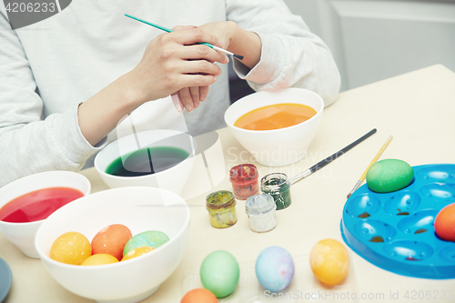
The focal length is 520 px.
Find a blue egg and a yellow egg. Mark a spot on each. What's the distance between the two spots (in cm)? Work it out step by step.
Blue egg: at (275, 268), depth ~ 54.6 cm
Yellow egg: at (329, 261), depth ~ 54.2 cm
Offset across the image ~ 5.7 cm
Depth offset = 54.6 - 54.2 = 0.4 cm
Total distance = sqrt(offset across the image**2 + depth offset**2) = sqrt(5.7**2 + 0.4**2) = 5.7 cm
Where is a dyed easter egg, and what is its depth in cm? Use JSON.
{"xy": [389, 176], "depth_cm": 62.8}
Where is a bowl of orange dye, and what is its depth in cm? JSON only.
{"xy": [276, 124], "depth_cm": 76.5}
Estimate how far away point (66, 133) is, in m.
0.745
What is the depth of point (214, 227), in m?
0.666
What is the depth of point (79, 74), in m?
0.931
